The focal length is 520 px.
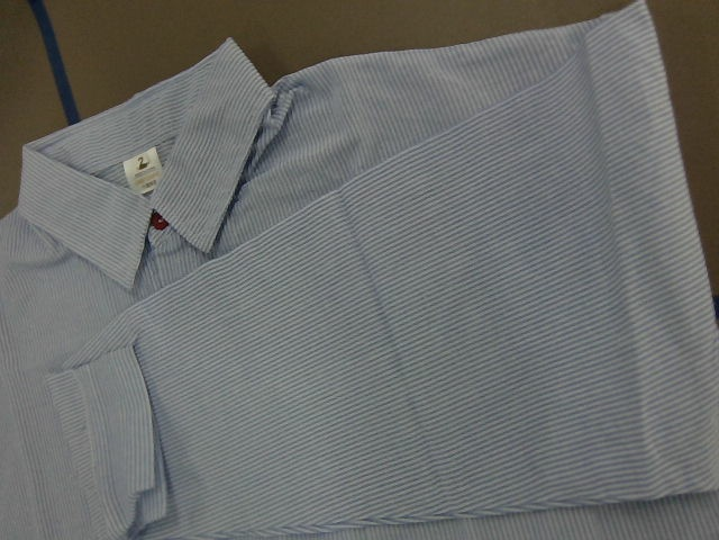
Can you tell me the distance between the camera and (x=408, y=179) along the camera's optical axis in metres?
0.277

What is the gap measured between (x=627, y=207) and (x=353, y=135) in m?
0.143

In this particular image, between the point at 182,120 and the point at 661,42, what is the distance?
26.5cm

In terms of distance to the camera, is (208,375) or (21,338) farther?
(21,338)

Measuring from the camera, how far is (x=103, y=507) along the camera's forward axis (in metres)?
0.315

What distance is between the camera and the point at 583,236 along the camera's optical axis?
0.819ft

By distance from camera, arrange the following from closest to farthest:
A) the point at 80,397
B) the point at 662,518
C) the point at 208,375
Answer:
the point at 662,518
the point at 208,375
the point at 80,397

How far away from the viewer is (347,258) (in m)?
0.286

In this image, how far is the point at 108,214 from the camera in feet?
1.080

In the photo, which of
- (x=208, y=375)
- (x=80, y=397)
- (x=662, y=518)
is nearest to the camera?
(x=662, y=518)

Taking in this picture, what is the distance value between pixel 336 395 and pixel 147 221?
15.7 centimetres

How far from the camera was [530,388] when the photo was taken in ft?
0.836

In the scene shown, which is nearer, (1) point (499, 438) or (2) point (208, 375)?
(1) point (499, 438)

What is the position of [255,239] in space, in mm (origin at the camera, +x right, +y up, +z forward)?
(-61, 17, 302)

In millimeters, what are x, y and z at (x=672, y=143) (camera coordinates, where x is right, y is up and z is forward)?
(139, 56, 232)

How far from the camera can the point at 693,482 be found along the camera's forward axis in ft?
0.739

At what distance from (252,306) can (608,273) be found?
0.189 meters

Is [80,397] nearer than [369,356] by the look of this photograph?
No

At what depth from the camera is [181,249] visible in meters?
0.315

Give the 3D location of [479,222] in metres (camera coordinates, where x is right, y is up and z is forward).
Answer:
(0.061, 0.024, 0.267)

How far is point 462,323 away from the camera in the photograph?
267 mm

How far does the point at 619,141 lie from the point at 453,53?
97 mm

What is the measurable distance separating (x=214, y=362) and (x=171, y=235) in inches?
3.20
